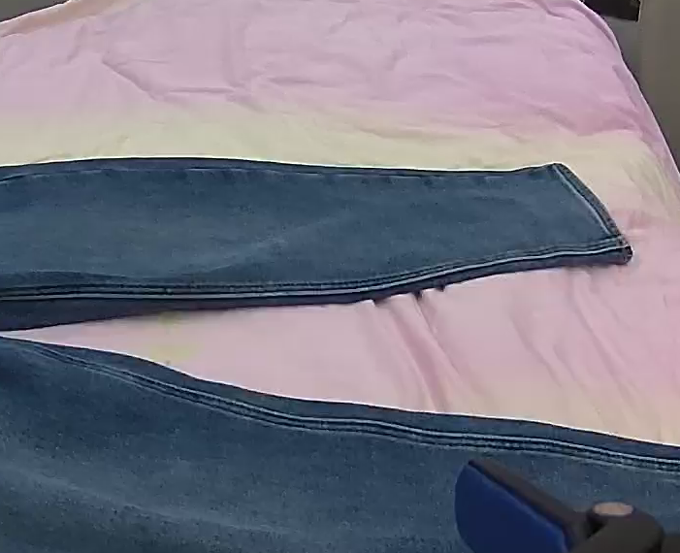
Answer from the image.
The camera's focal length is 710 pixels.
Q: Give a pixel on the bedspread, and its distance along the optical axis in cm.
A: <334, 73>, 94.5 cm
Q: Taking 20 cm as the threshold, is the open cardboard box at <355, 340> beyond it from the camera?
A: The camera can't see the open cardboard box from here.
